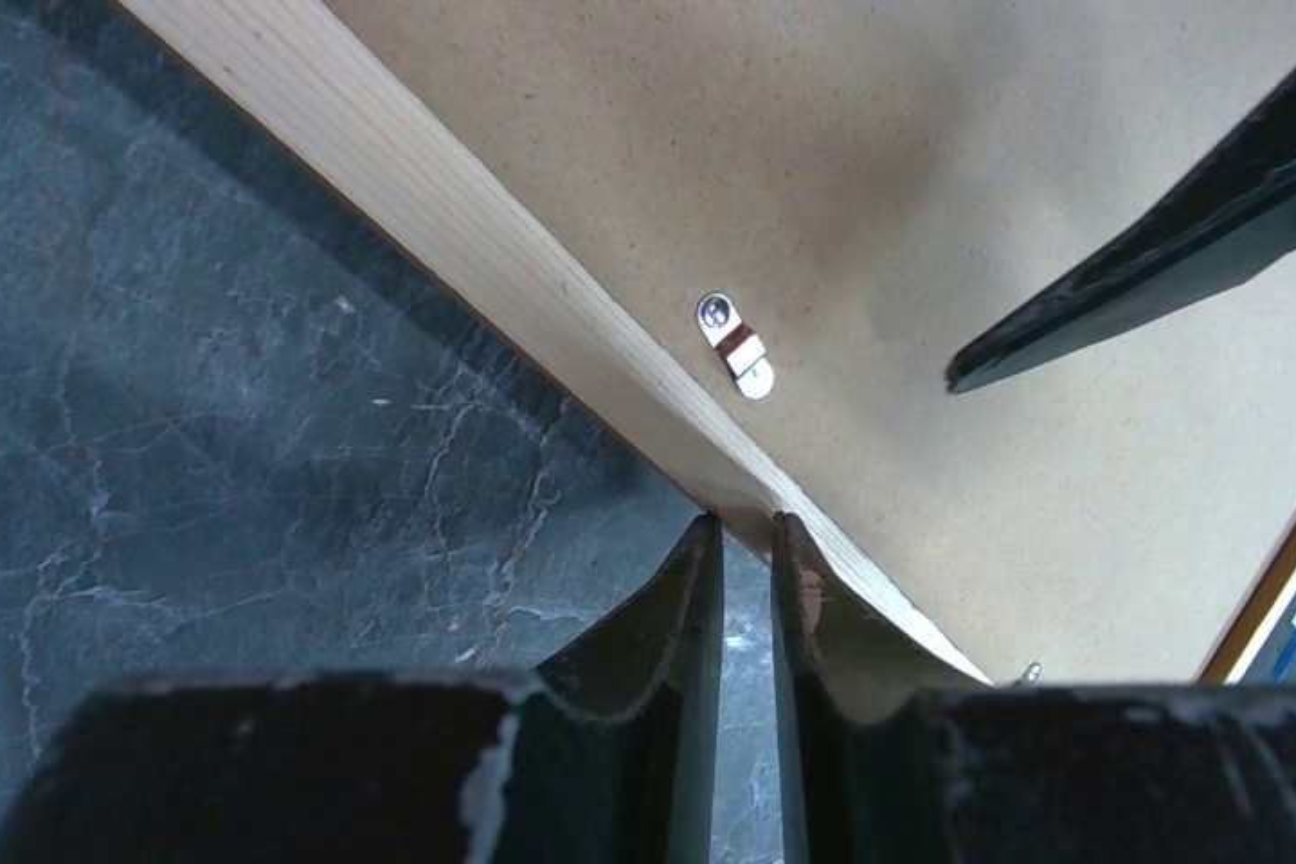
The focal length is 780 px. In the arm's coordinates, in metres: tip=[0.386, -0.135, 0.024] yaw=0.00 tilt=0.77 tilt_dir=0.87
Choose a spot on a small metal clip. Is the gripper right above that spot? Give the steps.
Small metal clip: at (733, 341)
Spot straight below the gripper: (708, 507)
Error right in the picture ≈ 0.001 m
Error up in the picture ≈ 0.036 m
Picture right, in the arm's axes = (cos(yaw), sin(yaw)) = (cos(0.00), sin(0.00)) = (1.000, 0.000)
Picture up, in the arm's axes = (-sin(yaw), cos(yaw)) = (0.000, 1.000)
Move = error right * picture right + error up * picture up = 0.001 * (1.000, 0.000) + 0.036 * (0.000, 1.000) = (0.001, 0.036) m
Target = tip + move = (0.386, -0.135) + (0.001, 0.036) = (0.387, -0.099) m
Distance to move = sqrt(0.001^2 + 0.036^2) = 0.036 m
Lined up (within 0.02 m)? 0.036 >= 0.02, so no
